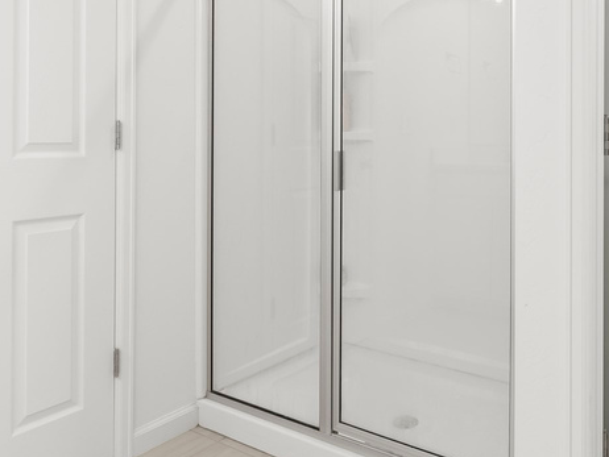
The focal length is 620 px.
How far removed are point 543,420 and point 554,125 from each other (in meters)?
0.67

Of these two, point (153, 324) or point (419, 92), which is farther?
point (153, 324)

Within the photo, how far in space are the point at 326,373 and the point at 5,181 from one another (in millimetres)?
1121

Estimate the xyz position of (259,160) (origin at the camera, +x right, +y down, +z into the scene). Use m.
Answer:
(-0.15, -0.26, 2.34)

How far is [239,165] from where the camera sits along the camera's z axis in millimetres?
2398

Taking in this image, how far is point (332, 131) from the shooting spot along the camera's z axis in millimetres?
2057

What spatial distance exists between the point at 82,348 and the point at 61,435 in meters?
0.25

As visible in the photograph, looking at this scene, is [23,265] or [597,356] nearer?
[597,356]

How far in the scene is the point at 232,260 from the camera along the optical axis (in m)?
2.48

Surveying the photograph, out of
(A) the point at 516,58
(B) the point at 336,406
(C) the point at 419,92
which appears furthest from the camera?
(B) the point at 336,406

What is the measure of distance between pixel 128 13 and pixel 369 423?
156 cm

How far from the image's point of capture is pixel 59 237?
83.7 inches

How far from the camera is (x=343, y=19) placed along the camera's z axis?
6.46 ft

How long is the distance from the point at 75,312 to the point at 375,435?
3.33 feet

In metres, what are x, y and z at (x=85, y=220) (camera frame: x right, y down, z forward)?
(-0.67, -0.05, 2.17)

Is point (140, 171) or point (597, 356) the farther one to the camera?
point (140, 171)

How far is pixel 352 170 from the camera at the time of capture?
2052mm

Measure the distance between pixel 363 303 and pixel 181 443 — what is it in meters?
0.88

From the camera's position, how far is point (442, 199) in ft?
6.04

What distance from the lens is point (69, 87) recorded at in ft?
6.76

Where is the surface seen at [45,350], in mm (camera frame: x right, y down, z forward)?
(-740, 340, 2147)

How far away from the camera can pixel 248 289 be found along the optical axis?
2446 mm

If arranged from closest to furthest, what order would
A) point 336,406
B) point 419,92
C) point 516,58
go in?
point 516,58 < point 419,92 < point 336,406
